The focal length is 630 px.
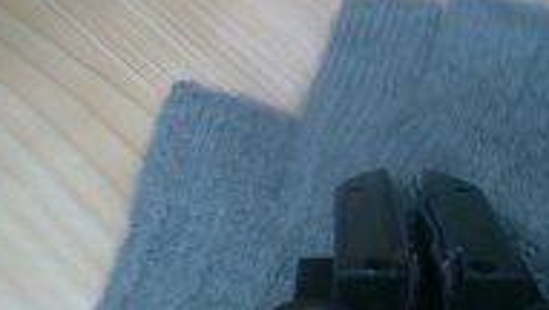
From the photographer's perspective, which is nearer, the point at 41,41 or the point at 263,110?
the point at 263,110

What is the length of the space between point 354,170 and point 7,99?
10.3cm

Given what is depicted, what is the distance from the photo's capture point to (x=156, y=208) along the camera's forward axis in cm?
11.7

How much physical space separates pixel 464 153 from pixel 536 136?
0.48 inches

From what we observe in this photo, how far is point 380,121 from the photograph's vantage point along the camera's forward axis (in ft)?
0.37

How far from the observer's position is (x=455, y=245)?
7.7cm

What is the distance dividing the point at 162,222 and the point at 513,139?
63 millimetres

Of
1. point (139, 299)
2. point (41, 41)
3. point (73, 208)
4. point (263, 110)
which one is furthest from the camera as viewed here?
point (41, 41)

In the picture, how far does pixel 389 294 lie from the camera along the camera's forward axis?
0.07 meters

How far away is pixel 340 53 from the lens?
0.450 feet

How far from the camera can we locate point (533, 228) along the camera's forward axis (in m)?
0.10

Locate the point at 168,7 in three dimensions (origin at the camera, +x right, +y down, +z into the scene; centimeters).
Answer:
(-2.8, -3.9, 17.4)

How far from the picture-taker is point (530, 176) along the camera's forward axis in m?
0.10

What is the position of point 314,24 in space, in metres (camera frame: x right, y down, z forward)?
(0.011, -0.033, 0.162)

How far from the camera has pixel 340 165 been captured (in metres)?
0.11

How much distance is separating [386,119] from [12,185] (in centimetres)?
9.3

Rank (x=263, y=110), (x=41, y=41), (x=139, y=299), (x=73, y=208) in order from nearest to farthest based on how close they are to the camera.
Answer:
(x=139, y=299), (x=263, y=110), (x=73, y=208), (x=41, y=41)

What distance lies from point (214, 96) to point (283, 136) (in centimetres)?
2.2

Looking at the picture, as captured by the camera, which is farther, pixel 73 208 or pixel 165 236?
pixel 73 208

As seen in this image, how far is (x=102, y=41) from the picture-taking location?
0.564ft

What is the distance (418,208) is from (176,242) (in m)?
0.04

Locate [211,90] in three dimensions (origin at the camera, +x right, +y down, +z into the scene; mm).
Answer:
(-14, -14, 144)
